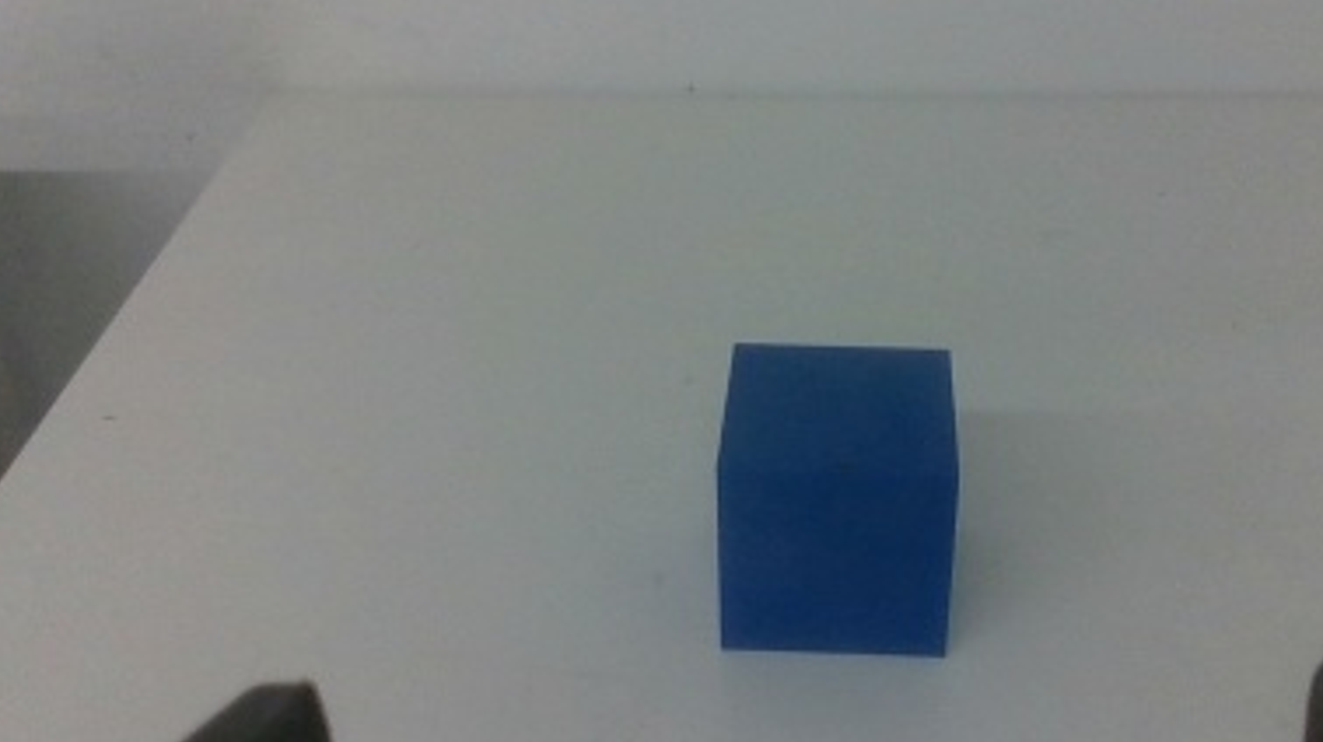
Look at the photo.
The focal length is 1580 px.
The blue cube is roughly 5 cm across.
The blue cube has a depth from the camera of 32 cm.
